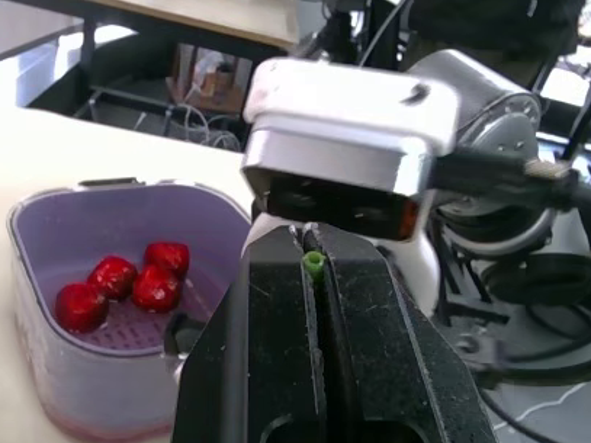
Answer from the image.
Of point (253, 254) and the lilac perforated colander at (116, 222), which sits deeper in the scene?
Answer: lilac perforated colander at (116, 222)
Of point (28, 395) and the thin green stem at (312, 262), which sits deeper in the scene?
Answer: point (28, 395)
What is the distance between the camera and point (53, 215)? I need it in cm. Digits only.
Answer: 35.3
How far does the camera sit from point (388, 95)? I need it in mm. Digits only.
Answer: 132
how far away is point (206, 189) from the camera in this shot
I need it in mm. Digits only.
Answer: 394
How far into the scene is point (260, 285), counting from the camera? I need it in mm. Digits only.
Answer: 71
